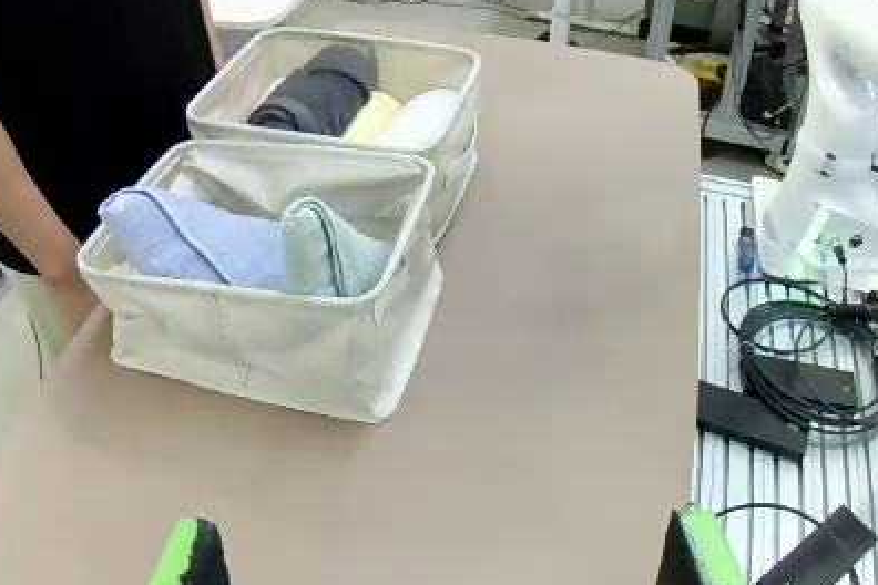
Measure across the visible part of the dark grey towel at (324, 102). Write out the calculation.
Physical size ≈ 8.0 cm
Edge pixels: (295, 73), (347, 125)
Size in pixels = √((347 − 295)² + (125 − 73)²) = 74 px
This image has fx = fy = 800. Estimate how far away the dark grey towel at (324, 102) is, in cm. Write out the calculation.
Depth = focal length × physical size ÷ size in pixels = 800 × 8.0 ÷ 74 = 86.5 cm
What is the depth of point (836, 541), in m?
0.73
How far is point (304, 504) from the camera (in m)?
0.63
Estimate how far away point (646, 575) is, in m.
0.58
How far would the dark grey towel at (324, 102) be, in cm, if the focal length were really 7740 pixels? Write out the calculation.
Depth = focal length × physical size ÷ size in pixels = 7740 × 8.0 ÷ 74 = 836.8 cm
